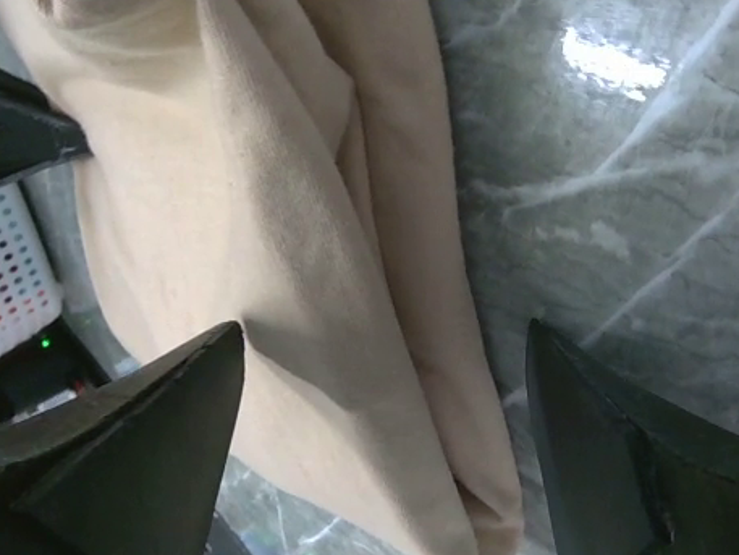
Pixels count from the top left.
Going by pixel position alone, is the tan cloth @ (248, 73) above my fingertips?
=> Yes.
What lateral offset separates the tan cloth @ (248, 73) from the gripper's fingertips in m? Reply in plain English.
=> To line the gripper up with the tan cloth, it needs to move 0.024 m left.
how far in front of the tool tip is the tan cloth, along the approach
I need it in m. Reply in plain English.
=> The approach-axis offset between the TCP and the tan cloth is 0.021 m.
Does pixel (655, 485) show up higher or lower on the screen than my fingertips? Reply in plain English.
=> In the frame, pixel (655, 485) appears lower than the fingertips.
